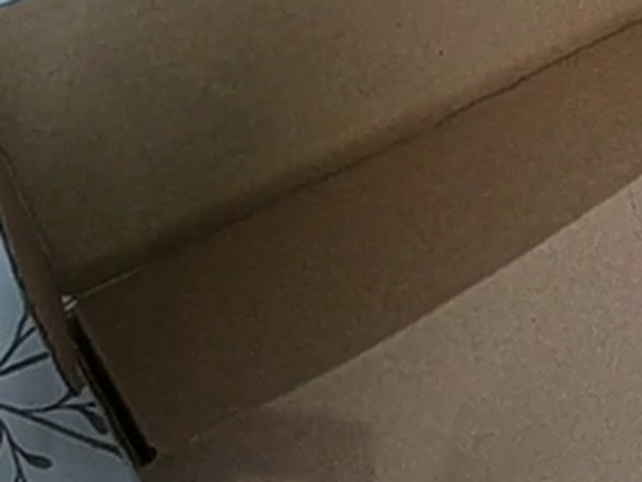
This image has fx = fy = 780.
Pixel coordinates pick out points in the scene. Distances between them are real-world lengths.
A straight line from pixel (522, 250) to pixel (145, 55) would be 0.079m long.
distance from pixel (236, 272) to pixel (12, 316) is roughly 0.047m
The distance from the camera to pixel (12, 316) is 0.148m.
